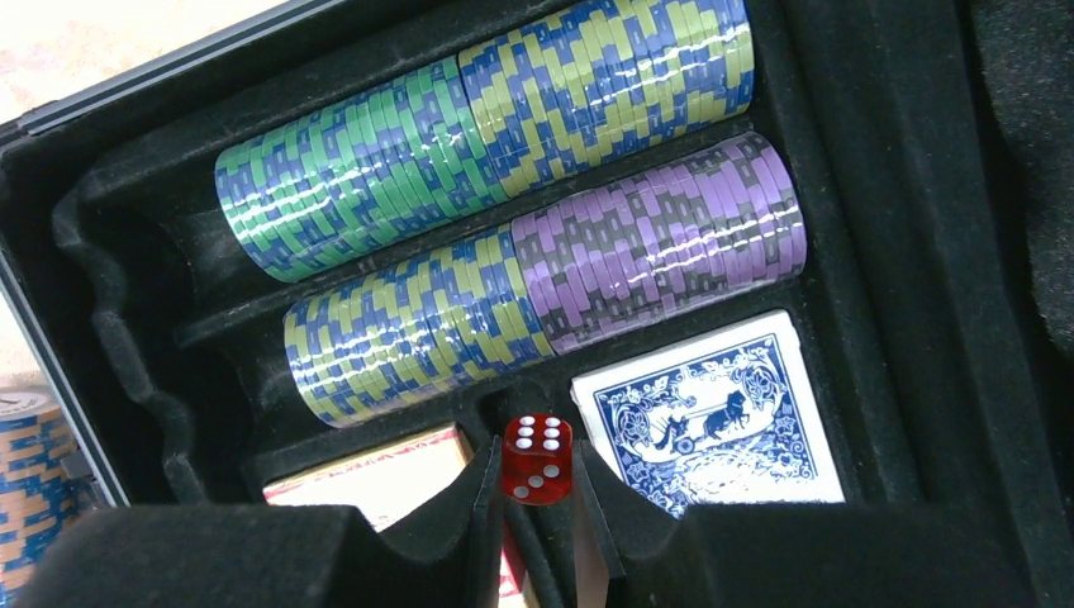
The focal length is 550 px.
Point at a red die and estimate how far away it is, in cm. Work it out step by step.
Pixel: (537, 454)
Edges: (537, 413), (537, 506)
Apparent size = 506 − 413 = 93 px
Actual size ≈ 2.3 cm
Depth = focal length × actual size ÷ apparent size = 550 × 2.3 ÷ 93 = 13.6 cm
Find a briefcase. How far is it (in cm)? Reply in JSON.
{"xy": [893, 265], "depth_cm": 12.5}
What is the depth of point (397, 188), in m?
0.14
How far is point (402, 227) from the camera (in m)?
0.14
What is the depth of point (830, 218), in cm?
13.4
